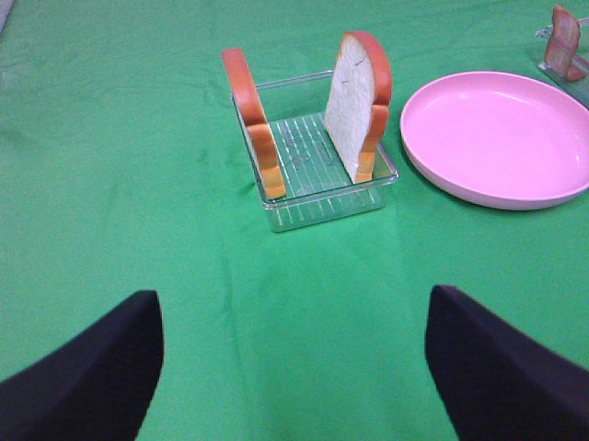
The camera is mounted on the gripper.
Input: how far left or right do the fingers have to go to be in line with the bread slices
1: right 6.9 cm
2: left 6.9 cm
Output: 1: right 6.9 cm
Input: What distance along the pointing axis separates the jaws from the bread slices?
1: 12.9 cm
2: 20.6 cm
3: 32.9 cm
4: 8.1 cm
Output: 3: 32.9 cm
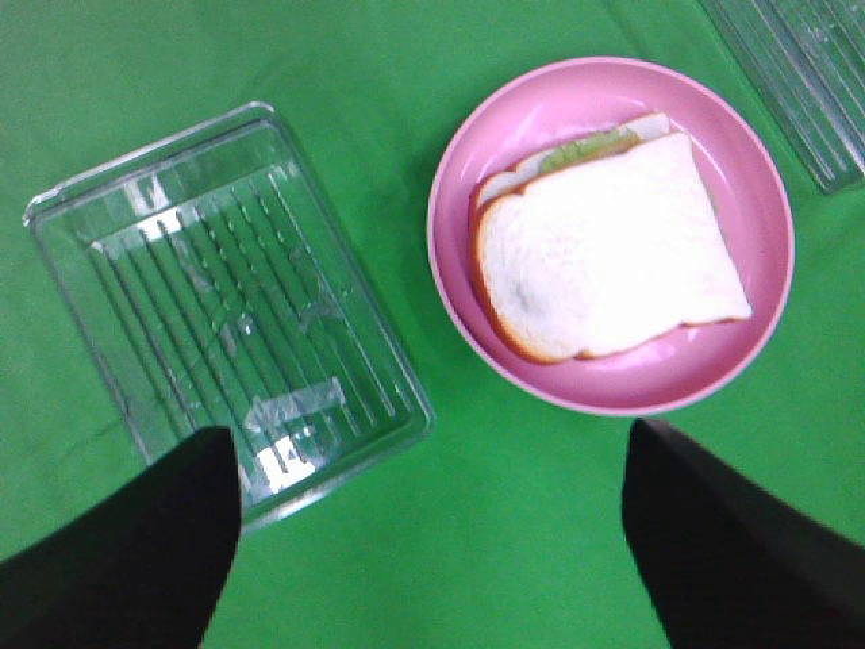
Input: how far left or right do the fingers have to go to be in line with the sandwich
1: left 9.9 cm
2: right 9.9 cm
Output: 2: right 9.9 cm
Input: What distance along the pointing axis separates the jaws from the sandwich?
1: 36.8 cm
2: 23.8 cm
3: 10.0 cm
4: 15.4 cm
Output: 2: 23.8 cm
